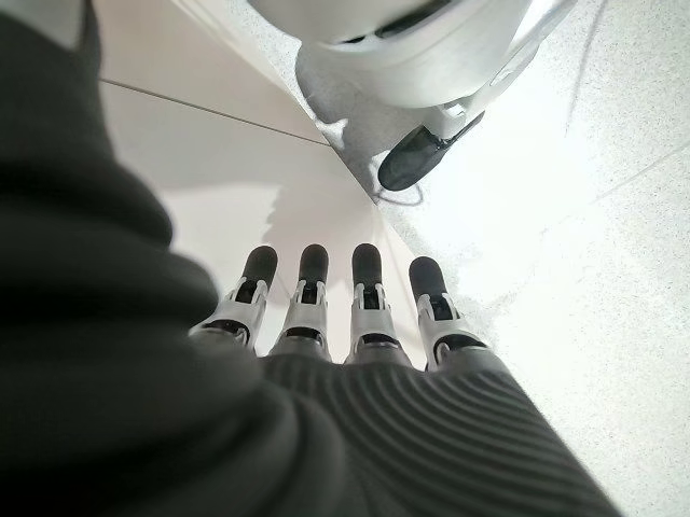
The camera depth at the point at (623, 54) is 41.0 cm.
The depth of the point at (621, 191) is 44.5 cm.
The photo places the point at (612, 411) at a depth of 51.1 cm.
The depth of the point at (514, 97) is 46.2 cm.
